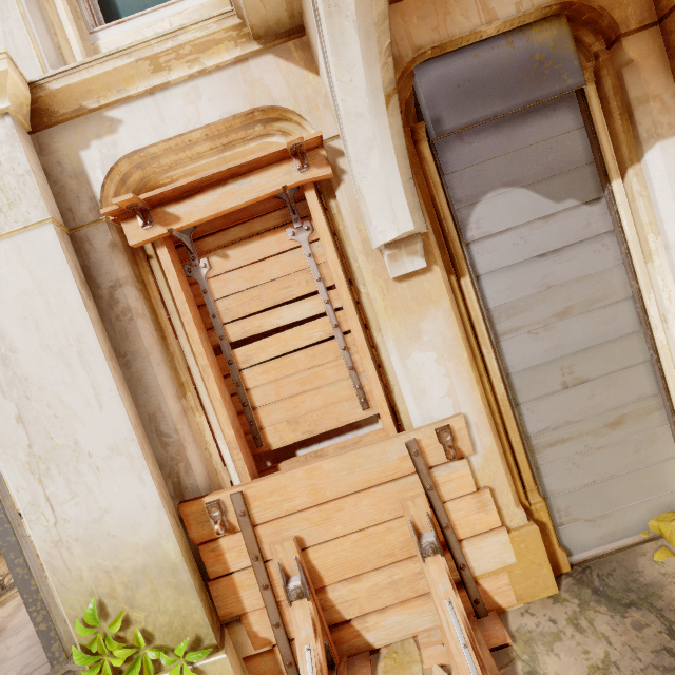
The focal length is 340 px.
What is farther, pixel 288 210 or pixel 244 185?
pixel 288 210

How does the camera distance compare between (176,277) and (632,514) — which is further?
(632,514)

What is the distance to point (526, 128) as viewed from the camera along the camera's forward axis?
8.60 ft

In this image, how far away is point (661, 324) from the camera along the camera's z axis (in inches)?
105

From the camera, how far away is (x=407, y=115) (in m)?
2.59

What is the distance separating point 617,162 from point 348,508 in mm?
3399

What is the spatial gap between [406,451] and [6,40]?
13.5 feet

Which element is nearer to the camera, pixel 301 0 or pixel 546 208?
pixel 301 0

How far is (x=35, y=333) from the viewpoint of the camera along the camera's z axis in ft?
7.48

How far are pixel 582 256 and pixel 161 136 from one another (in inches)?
131

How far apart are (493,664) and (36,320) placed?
3.83 m

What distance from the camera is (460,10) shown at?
238 cm

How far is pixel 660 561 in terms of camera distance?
2.60 meters

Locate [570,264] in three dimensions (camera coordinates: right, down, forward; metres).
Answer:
(1.85, -0.58, 2.69)

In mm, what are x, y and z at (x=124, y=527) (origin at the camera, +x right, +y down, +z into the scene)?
(-1493, 1337, 2371)

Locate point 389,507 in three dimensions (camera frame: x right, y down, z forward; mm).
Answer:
(397, 1295, 2566)

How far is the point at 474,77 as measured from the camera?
2.51 metres

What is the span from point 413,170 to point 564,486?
284 cm

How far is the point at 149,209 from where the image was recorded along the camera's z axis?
2.44 meters

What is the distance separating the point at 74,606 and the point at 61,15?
4.30 metres

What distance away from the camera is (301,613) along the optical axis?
8.11 feet
